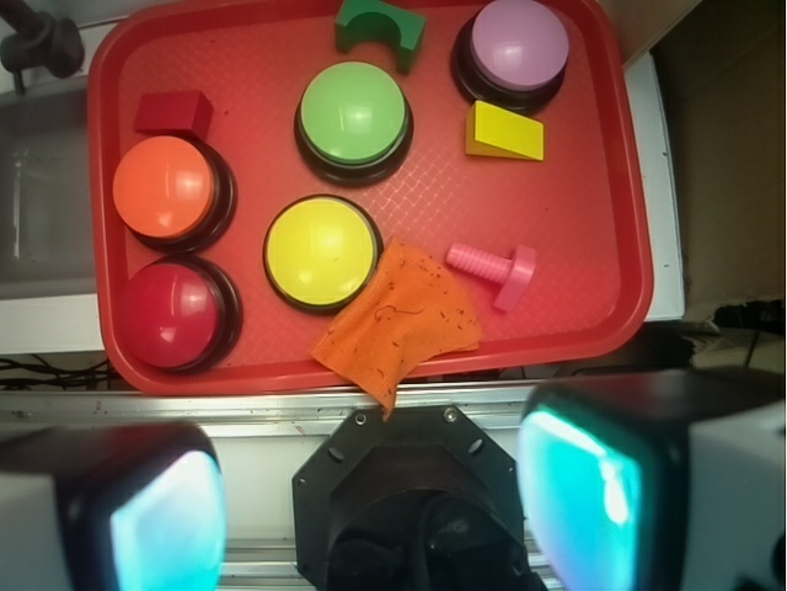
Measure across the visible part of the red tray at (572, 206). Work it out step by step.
Physical size ≈ 42.0 cm
Opposite edges: (92, 205), (638, 171)
Size in pixels = √((638 - 92)² + (205 - 171)²) = 547 px
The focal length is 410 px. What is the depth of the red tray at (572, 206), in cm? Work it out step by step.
Distance from the camera = focal length · physical size / size in pixels = 410 · 42.0 / 547 = 31.5 cm
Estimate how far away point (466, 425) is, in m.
0.274
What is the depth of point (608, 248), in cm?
31.4
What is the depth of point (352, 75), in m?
0.283
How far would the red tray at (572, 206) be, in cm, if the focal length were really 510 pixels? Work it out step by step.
Distance from the camera = focal length · physical size / size in pixels = 510 · 42.0 / 547 = 39.2 cm
